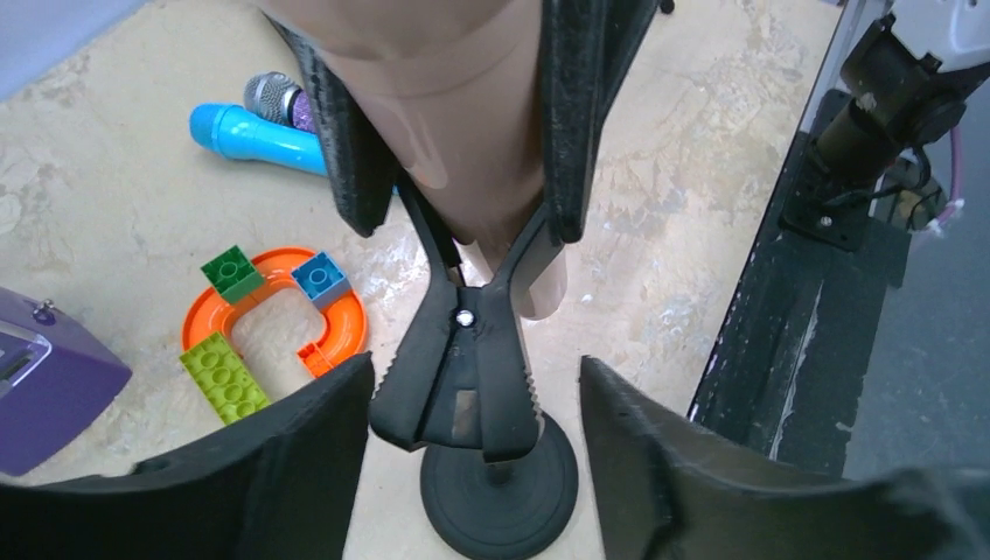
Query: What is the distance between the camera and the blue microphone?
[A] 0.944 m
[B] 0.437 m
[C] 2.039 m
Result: B
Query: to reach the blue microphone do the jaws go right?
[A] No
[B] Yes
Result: A
